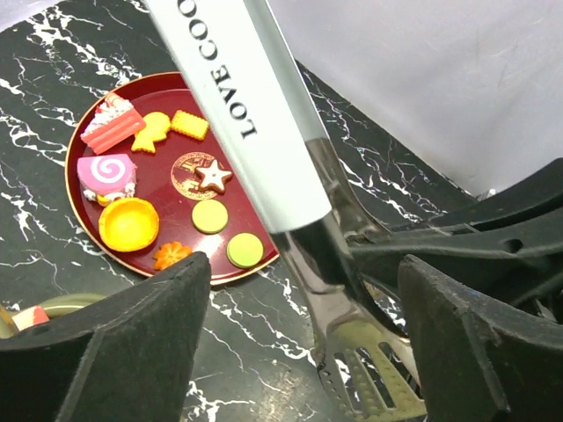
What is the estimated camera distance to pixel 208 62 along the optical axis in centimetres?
13.1

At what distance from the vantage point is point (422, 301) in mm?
114

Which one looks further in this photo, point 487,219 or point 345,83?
point 345,83

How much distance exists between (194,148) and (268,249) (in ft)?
0.564

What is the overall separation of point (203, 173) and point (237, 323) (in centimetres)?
19.5

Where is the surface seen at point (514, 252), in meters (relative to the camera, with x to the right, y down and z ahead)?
(0.107, 0.019, 0.166)

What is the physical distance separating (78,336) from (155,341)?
0.029 meters

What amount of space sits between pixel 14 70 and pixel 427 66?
0.559m

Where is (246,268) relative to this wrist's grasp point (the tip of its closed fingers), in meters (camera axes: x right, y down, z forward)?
(-0.051, 0.053, 0.332)

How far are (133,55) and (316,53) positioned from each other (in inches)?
11.44

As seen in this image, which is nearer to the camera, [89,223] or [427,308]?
[427,308]

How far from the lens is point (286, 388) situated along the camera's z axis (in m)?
0.446

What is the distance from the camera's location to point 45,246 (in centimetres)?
43.7

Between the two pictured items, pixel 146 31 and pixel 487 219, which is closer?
pixel 487 219

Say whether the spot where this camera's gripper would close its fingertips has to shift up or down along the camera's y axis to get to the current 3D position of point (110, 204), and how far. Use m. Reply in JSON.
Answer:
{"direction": "up", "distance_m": 0.026}

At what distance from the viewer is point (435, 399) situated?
0.336ft

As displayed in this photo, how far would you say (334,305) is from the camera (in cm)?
16.3

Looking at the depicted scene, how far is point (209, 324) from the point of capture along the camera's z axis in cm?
45.1

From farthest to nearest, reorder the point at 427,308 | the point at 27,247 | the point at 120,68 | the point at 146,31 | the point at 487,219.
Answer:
the point at 146,31
the point at 120,68
the point at 27,247
the point at 487,219
the point at 427,308

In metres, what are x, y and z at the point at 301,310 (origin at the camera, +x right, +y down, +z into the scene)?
(0.026, 0.128, 0.487)

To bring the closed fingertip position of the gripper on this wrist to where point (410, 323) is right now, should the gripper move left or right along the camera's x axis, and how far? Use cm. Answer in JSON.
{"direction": "right", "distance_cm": 3.6}

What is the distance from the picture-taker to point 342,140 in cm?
61.1

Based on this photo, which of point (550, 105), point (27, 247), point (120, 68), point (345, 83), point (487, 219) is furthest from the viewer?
point (345, 83)

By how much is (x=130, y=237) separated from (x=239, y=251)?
12.6 cm

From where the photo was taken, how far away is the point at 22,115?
486 millimetres

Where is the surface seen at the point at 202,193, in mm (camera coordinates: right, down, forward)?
(-101, -22, 505)

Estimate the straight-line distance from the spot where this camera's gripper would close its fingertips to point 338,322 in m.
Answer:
0.038
